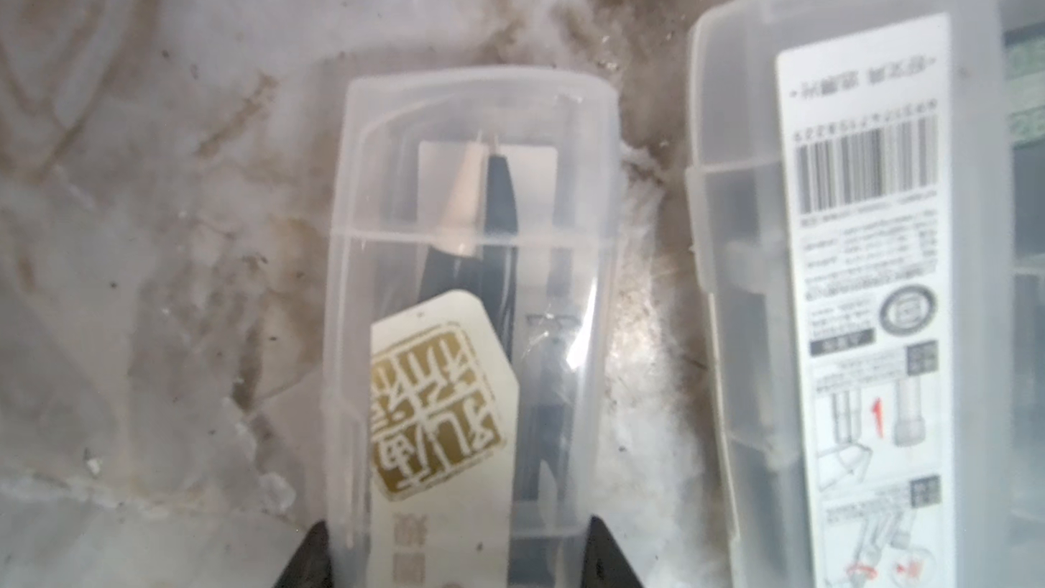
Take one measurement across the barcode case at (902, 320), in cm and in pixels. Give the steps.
Physical size ≈ 5.3 cm
Edge pixels: (712, 326), (1010, 318)
Size in pixels = sqrt((1010 - 712)^2 + (326 - 318)^2) = 298 px
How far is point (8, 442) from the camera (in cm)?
9.3
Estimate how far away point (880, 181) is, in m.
0.074
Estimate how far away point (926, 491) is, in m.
0.082
